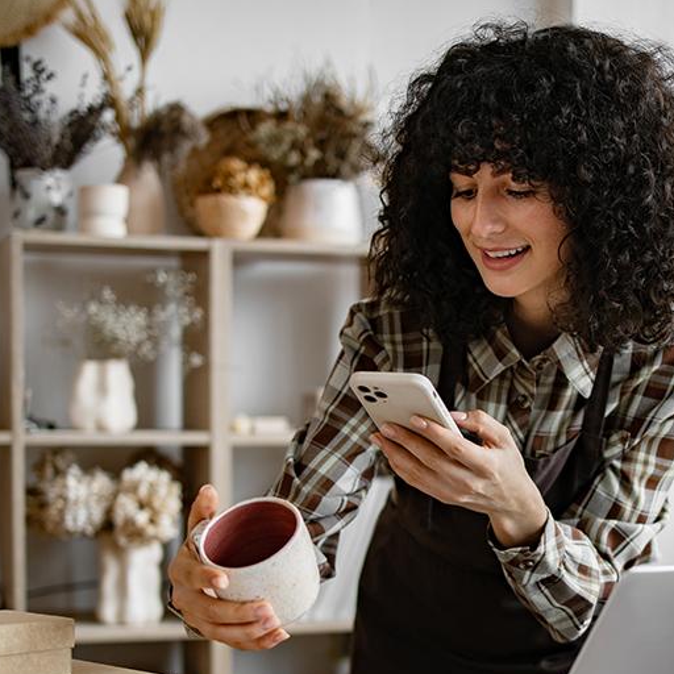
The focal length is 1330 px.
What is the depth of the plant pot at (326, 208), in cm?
320.7
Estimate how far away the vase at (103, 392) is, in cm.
312.7
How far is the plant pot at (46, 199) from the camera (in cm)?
305.5
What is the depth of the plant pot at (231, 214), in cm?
314.6
